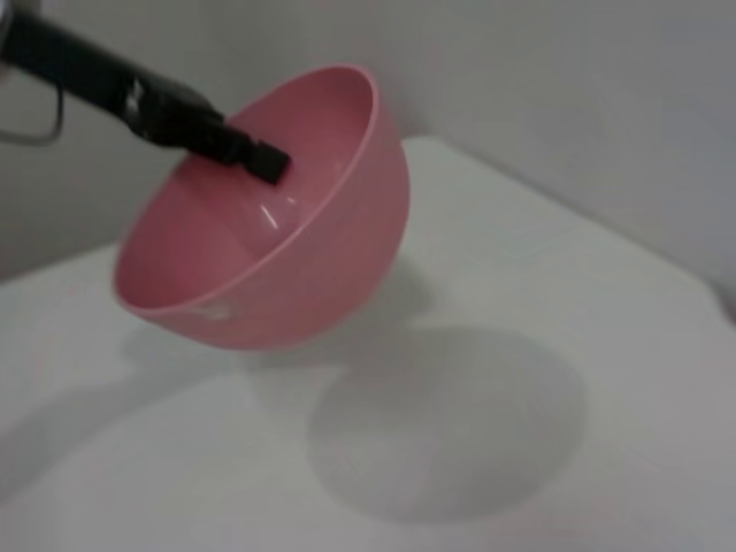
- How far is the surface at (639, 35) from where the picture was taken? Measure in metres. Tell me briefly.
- Depth: 0.439 metres.
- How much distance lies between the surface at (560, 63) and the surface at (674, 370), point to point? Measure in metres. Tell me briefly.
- roughly 0.239 metres
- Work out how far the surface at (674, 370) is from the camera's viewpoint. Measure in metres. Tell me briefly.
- 0.423 metres or so.
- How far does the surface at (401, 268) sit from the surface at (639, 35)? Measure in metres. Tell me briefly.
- They're about 0.238 metres apart.
